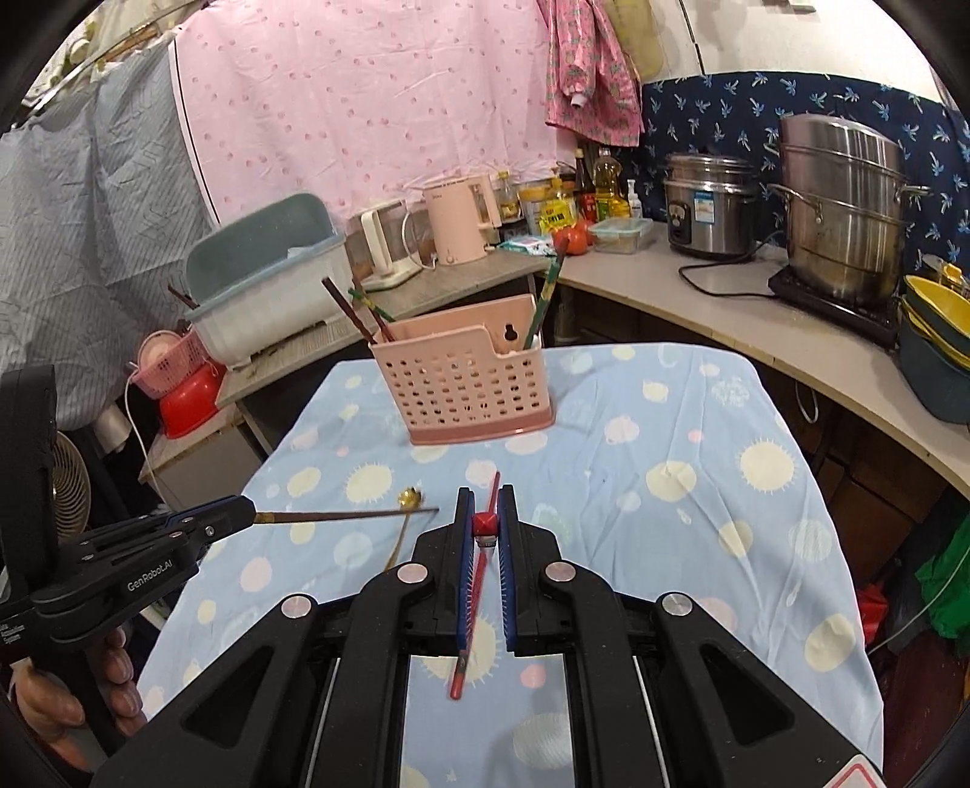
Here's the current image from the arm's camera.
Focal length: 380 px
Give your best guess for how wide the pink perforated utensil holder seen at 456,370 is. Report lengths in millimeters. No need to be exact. about 179 mm
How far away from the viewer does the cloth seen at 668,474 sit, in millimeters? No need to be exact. about 335 mm
